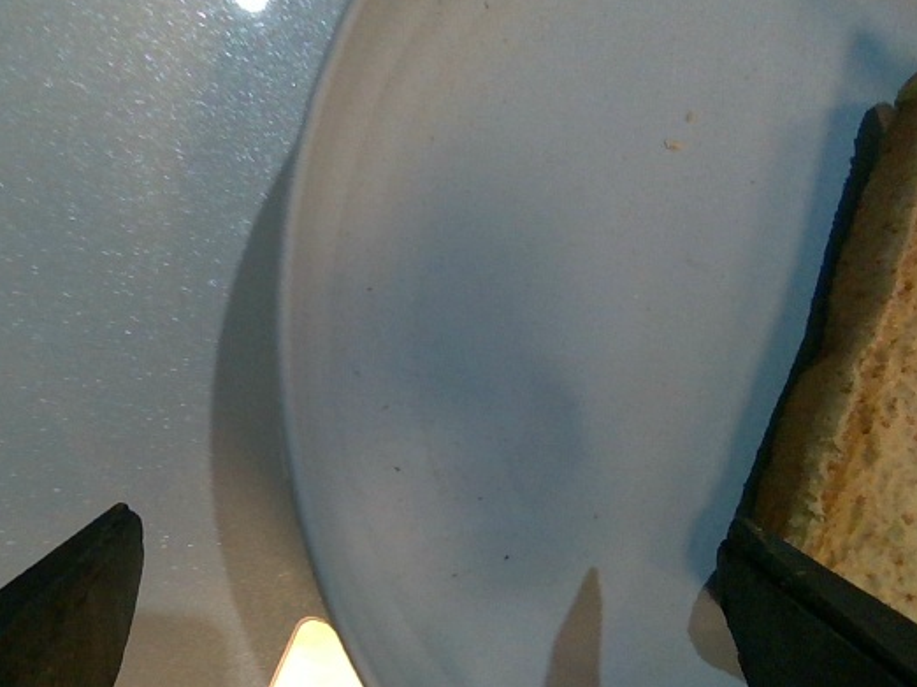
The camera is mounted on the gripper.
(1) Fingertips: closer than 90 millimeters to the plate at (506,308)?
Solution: Yes.
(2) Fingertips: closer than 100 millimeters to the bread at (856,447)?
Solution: Yes.
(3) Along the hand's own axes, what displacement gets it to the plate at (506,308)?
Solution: 16 millimeters right / 20 millimeters up / 35 millimeters forward.
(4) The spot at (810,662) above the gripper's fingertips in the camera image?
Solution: No.
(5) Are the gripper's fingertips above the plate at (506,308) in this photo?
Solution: No.
